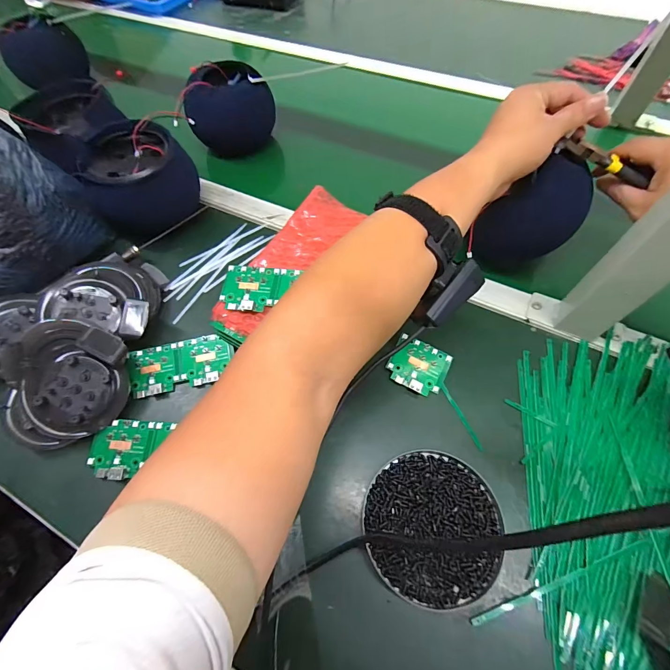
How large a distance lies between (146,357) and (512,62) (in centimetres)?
113.4

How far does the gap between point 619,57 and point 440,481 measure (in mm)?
856

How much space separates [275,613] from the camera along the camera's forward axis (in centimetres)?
27.2

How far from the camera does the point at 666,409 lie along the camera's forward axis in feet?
1.112

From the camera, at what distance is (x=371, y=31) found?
0.914 meters

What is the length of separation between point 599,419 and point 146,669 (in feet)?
1.260

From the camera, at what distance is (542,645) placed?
25.9 cm

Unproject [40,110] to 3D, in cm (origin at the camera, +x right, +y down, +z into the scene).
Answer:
(-39.4, -29.9, 45.9)

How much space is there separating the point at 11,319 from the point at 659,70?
0.897 metres

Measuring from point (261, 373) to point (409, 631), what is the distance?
0.245 m

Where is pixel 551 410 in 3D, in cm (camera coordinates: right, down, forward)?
(21.5, 7.5, 34.1)

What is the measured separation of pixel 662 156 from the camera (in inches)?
11.73

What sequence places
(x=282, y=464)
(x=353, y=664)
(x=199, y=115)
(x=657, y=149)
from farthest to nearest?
(x=199, y=115), (x=657, y=149), (x=353, y=664), (x=282, y=464)

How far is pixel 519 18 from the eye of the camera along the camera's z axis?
0.852m

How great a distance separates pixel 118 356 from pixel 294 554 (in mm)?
245

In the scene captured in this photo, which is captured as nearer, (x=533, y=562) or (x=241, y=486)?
(x=241, y=486)

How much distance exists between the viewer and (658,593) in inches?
10.05

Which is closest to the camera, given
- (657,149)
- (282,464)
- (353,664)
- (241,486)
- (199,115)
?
(241,486)

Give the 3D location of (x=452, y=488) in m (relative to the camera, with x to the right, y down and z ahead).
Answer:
(0.100, 0.131, 0.293)

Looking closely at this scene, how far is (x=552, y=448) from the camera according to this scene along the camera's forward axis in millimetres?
323

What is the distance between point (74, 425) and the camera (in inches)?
13.08

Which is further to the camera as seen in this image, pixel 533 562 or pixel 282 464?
pixel 533 562

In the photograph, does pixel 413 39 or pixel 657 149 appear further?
pixel 413 39
